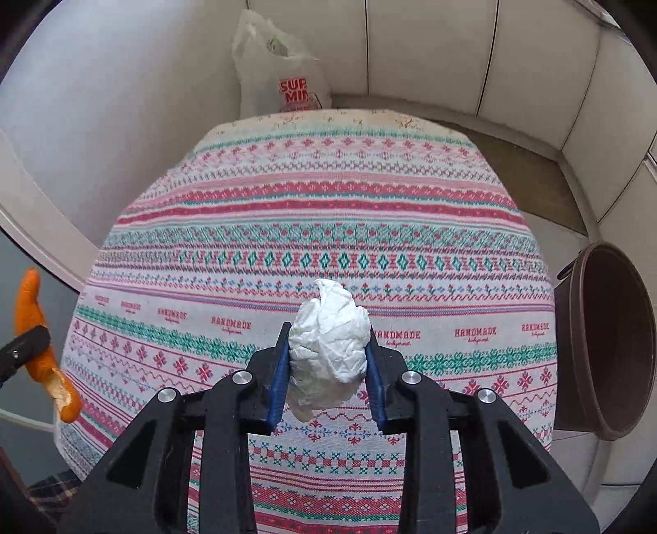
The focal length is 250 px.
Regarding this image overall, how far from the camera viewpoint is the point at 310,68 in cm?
59.4

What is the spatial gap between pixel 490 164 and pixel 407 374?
2.868 feet

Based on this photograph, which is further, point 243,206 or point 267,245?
point 243,206

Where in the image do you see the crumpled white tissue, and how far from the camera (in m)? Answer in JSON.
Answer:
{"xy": [327, 348], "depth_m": 0.092}

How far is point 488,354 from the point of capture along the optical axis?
17.9cm

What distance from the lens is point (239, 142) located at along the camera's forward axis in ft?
1.20

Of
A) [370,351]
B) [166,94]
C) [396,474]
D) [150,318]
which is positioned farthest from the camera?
[166,94]

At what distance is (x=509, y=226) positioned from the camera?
242 mm

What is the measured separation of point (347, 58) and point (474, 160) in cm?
67.0

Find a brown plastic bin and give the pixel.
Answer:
(607, 340)

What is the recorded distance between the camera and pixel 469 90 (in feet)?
2.00

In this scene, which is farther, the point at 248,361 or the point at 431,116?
the point at 431,116

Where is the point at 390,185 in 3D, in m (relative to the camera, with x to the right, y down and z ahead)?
(0.073, -0.097, 0.282)

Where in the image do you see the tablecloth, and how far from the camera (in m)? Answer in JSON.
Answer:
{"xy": [320, 230], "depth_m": 0.257}

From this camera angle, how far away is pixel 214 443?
0.152ft

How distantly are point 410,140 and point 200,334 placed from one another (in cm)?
36.6

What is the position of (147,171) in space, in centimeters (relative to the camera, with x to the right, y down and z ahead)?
(-43.2, -23.0, 45.9)

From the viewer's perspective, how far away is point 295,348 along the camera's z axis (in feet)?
0.32

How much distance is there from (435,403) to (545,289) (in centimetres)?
24.5

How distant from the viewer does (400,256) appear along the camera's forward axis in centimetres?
23.4

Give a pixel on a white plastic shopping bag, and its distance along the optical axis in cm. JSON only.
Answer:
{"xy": [279, 78], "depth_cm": 59.0}
